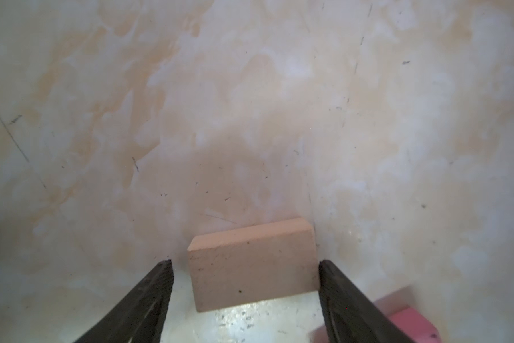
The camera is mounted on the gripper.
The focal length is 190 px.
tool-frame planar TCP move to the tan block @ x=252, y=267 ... Right by 0.2 in, then up by 0.6 in.
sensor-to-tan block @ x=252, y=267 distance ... 3.2 in.
